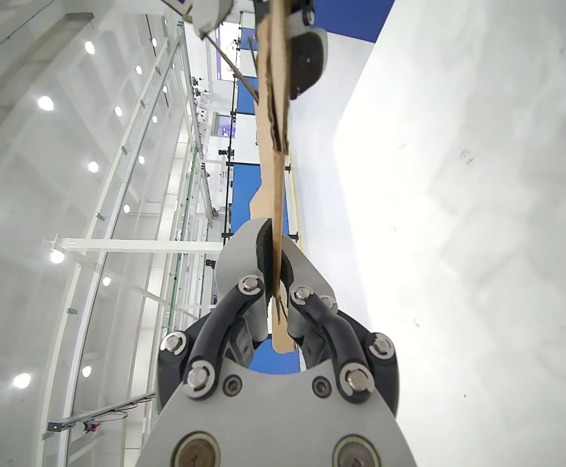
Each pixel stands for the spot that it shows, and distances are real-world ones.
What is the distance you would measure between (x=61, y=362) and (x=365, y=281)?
4.567 m

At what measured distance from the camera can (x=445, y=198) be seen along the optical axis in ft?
1.009

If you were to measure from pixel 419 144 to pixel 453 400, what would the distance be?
1.312 feet

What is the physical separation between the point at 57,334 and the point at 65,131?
12.630 ft

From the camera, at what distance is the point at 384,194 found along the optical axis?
1.466 ft

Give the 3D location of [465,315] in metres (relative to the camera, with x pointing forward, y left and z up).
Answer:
(0.270, -0.256, -0.102)

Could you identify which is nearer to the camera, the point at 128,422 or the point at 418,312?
the point at 418,312

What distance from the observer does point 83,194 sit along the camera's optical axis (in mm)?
4303

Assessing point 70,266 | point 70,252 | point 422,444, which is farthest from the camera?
point 70,266

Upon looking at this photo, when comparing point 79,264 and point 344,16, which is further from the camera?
point 79,264

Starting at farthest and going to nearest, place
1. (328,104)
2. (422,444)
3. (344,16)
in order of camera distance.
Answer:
1. (328,104)
2. (344,16)
3. (422,444)

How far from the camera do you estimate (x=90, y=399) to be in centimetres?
370.3

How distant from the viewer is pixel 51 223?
3585 mm

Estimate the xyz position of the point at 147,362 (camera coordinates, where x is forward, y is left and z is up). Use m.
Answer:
(5.709, 3.581, -3.451)

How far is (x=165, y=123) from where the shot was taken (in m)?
7.241

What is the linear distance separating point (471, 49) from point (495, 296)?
331 millimetres

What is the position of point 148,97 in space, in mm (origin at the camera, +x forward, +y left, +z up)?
(5692, 3559, 3992)

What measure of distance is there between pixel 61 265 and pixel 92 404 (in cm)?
279.0

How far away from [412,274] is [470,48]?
1.133 feet

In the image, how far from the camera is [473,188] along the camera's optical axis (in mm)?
267

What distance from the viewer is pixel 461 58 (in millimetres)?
272

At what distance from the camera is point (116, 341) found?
15.304ft

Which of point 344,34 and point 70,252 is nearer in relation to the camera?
point 344,34
